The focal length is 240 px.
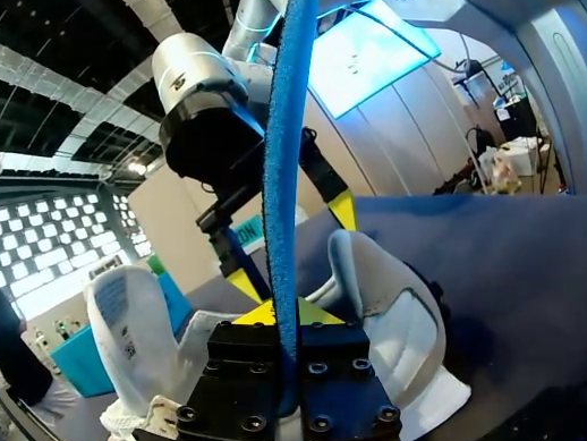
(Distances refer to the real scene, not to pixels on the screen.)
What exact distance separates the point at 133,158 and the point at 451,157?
7.486 meters

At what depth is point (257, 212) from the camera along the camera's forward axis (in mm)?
2261

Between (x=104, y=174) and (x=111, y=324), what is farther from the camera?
(x=104, y=174)

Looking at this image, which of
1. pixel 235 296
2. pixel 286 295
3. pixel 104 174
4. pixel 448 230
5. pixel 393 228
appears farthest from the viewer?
pixel 104 174

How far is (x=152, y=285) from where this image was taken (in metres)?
0.121

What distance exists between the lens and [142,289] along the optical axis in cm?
11.4

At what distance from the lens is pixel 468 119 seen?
78.29 inches

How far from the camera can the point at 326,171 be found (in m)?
0.185

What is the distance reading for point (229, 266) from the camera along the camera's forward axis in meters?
0.198

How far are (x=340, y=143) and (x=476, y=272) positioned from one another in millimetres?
2018

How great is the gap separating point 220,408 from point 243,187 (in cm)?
19.0

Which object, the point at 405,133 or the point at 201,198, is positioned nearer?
the point at 405,133

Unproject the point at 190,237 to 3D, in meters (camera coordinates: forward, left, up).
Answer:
(2.386, 1.089, -0.190)

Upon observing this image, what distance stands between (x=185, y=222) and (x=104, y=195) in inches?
217.05

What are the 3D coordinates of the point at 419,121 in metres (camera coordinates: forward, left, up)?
(2.029, -1.283, 0.976)

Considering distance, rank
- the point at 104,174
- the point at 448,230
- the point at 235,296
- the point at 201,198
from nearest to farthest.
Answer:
the point at 448,230 → the point at 235,296 → the point at 201,198 → the point at 104,174

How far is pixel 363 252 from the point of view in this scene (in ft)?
0.380

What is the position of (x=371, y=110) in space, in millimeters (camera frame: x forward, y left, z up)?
(2011, -740, 1029)

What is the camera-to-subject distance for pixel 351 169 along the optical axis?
81.82 inches

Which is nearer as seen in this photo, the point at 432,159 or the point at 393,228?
the point at 393,228

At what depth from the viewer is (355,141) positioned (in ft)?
6.661

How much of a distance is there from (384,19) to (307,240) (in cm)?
178.6

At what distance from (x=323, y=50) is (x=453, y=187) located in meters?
1.840
